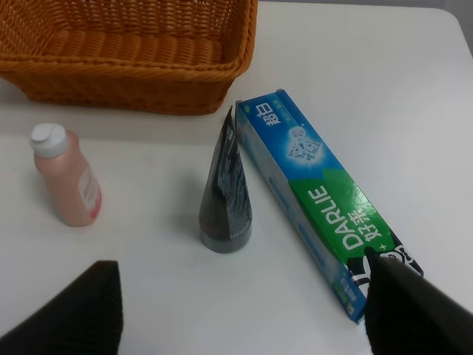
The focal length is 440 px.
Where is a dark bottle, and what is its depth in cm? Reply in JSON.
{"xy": [225, 216], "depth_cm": 35.0}
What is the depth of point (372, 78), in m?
0.55
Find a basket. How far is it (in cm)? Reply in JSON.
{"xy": [157, 55], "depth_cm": 55.3}
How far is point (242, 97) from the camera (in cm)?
52.9
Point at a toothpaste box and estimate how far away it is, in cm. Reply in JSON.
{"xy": [337, 223], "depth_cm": 38.1}
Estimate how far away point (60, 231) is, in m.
0.42
